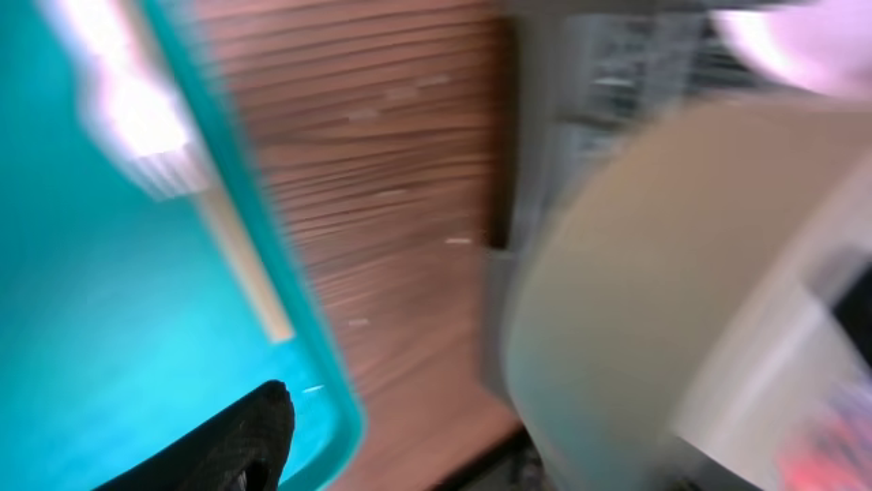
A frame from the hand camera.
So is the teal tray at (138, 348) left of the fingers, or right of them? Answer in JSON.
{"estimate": "left"}
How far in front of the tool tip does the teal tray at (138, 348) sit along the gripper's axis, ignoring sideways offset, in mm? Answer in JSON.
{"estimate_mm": 88}
